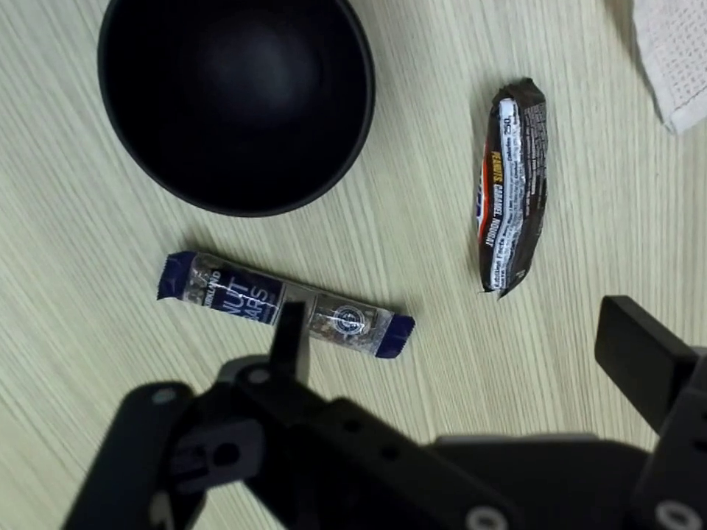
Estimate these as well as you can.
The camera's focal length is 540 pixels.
Query: If a laser pointer held at the nut bar at <351, 324> put its dot on the dark brown wrapped candy bar at <516, 192>, in which direction across the image was it shining, left or right? Answer in JSON.
Result: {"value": "right"}
Query: Sweeping across the image from its right edge, which of the dark brown wrapped candy bar at <516, 192> or the nut bar at <351, 324> would the gripper draw level with first? Answer in JSON.
Result: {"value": "the dark brown wrapped candy bar"}
Query: If the left half of the photo were blacked out, could you still see the part of the black bowl at <238, 104>? Answer in JSON.
Result: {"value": "no"}
